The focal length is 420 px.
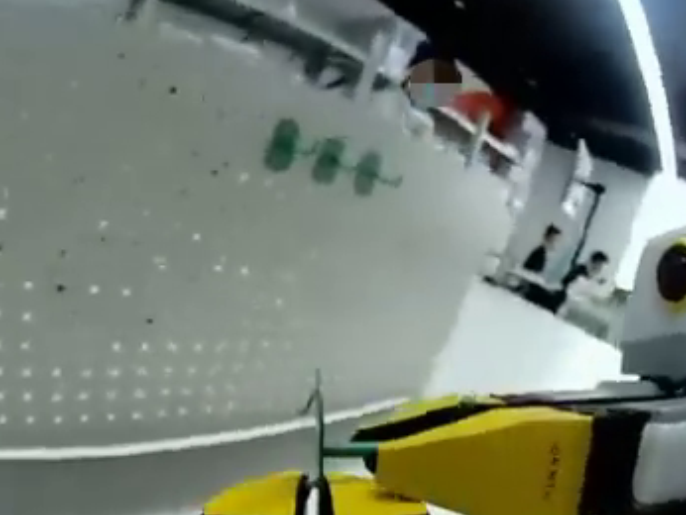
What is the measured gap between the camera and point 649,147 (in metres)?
4.088

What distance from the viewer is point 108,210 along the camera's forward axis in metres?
0.263

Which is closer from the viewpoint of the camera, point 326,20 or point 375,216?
point 375,216

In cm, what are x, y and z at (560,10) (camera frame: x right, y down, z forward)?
(171.0, -189.9, 253.0)

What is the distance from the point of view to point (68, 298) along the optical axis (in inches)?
10.39

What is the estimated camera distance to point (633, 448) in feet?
0.249

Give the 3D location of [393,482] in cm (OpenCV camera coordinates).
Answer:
(1.2, 5.0, 8.4)

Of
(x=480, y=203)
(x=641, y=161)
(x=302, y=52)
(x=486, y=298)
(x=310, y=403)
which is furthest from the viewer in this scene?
(x=641, y=161)

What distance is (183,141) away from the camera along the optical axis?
0.920ft

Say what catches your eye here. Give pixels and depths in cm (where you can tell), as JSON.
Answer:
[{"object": "white pegboard", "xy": [102, 244], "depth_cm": 26.9}, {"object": "thin metal wire hook", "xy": [318, 432]}]

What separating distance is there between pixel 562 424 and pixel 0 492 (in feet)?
1.302

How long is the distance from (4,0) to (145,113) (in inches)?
5.27

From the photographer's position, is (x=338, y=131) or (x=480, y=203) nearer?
(x=338, y=131)

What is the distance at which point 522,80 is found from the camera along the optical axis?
3.919 metres

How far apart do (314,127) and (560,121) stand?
5.189 metres

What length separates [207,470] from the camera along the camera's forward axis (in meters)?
0.371

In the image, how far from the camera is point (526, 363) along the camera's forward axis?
3.416ft

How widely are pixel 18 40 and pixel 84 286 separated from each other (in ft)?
0.605
